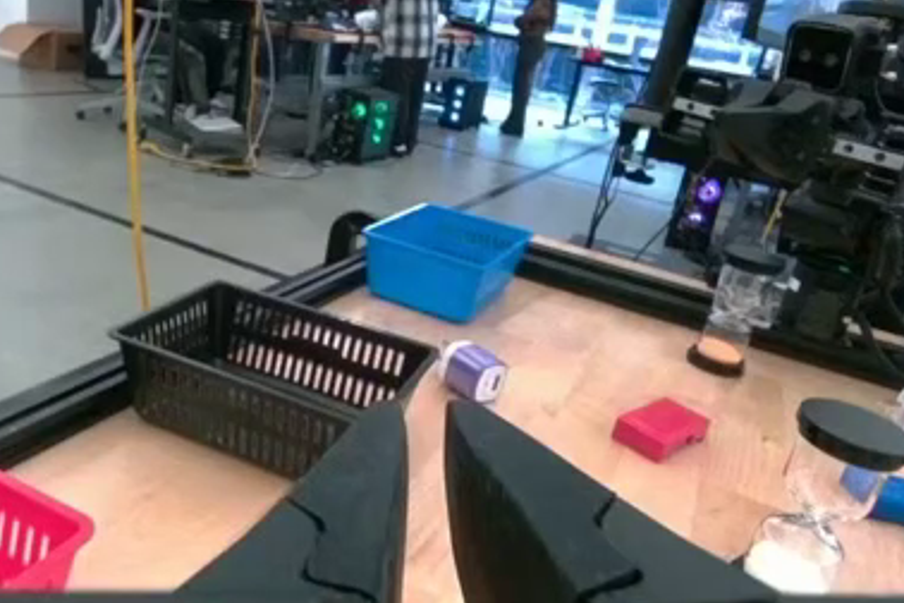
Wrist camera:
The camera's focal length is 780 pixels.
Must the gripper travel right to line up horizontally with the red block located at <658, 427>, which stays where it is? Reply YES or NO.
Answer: YES
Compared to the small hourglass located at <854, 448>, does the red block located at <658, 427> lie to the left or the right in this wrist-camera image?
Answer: left
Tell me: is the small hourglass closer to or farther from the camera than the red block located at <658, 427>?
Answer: closer
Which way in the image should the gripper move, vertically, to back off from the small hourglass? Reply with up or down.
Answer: up
